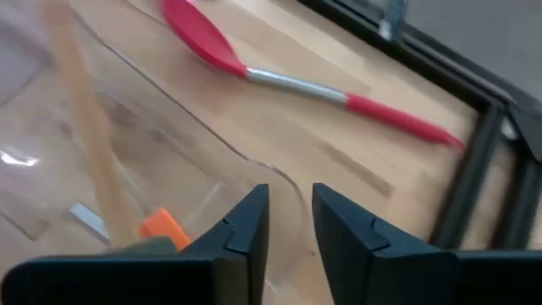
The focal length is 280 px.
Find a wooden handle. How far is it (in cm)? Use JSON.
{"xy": [117, 213], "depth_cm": 23.5}
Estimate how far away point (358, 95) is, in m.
0.302
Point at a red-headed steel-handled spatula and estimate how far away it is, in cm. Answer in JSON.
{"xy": [190, 24], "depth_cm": 26.2}
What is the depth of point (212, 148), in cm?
26.4
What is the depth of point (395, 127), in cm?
29.3
